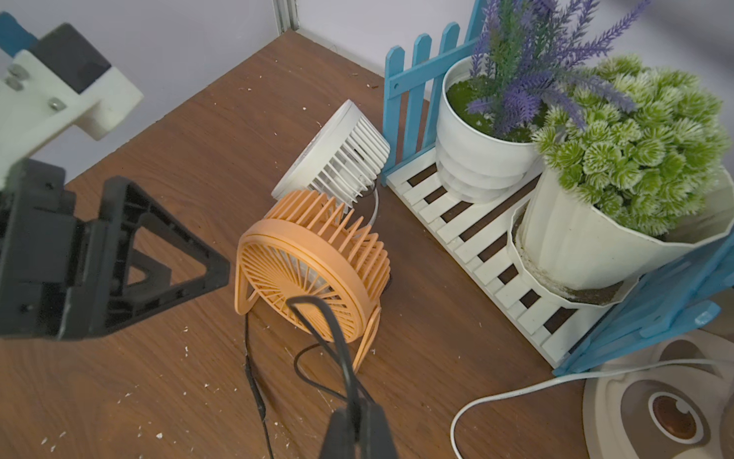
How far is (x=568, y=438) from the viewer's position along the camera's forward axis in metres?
0.321

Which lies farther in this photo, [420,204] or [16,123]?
[420,204]

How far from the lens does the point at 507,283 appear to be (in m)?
0.383

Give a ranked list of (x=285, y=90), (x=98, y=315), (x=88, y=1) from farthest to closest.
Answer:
(x=285, y=90) → (x=88, y=1) → (x=98, y=315)

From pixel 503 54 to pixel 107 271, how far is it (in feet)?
1.053

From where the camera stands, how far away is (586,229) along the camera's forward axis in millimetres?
289

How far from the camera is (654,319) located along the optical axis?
249mm

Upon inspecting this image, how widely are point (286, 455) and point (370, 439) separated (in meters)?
0.282

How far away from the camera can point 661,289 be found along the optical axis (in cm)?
28.5

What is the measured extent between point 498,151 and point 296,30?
49.6cm

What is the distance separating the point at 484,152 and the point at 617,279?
162mm

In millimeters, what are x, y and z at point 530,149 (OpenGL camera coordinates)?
(151, 69, -328)

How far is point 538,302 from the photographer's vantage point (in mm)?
368

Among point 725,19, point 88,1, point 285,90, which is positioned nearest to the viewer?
point 725,19

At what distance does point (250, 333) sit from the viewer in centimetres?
34.8

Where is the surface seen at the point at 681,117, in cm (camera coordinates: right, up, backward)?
(22.4, 7.5, -26.0)

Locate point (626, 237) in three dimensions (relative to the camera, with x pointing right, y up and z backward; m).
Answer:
(0.197, -0.006, -0.272)

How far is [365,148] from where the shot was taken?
330 millimetres

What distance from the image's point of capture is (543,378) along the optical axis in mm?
346

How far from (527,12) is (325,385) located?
0.350 metres

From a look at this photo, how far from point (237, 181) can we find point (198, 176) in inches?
2.27

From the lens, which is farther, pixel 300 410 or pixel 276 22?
pixel 276 22
